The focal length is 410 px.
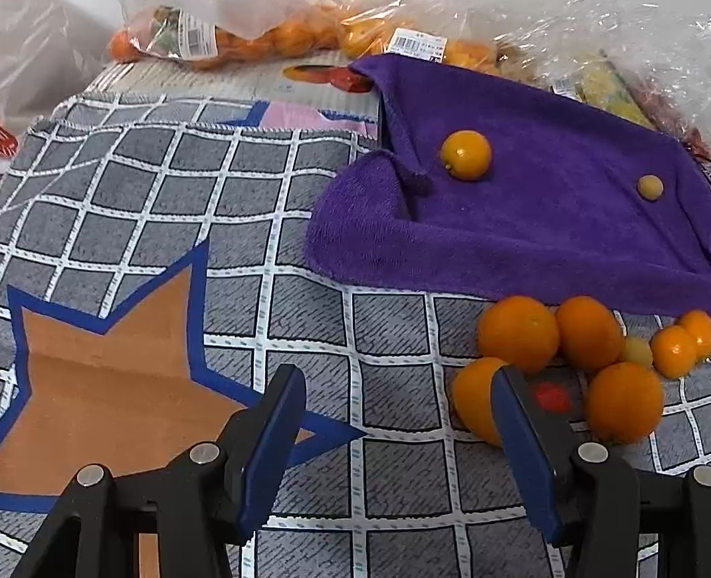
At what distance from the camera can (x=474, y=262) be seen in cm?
19.8

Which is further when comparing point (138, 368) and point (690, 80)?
point (690, 80)

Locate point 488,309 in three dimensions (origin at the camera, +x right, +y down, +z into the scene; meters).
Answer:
(0.065, 0.010, 0.193)

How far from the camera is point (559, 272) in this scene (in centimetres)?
19.8

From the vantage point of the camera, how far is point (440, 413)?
0.571ft

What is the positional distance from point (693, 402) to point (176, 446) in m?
0.291

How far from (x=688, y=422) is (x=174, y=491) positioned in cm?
26.8

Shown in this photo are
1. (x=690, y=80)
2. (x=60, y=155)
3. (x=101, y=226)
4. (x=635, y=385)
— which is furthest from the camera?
(x=690, y=80)

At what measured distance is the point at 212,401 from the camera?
164 millimetres

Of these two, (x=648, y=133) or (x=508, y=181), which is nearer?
(x=508, y=181)

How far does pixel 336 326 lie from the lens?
0.189 m

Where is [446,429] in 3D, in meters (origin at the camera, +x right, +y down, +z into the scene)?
(0.039, 0.062, 0.169)

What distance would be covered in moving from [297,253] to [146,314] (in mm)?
82

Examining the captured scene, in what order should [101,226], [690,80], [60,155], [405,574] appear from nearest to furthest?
[405,574] < [101,226] < [60,155] < [690,80]

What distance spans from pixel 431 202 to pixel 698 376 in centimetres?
22.0

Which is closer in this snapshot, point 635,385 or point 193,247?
point 635,385

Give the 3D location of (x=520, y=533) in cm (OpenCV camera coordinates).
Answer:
(6.7, 10.5, 14.1)

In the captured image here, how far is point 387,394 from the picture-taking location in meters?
0.179

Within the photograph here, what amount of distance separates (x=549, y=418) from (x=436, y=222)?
0.554 feet

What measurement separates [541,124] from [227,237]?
0.945 feet

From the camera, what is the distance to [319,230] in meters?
0.201

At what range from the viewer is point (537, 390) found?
17.1cm

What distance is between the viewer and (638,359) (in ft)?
0.596
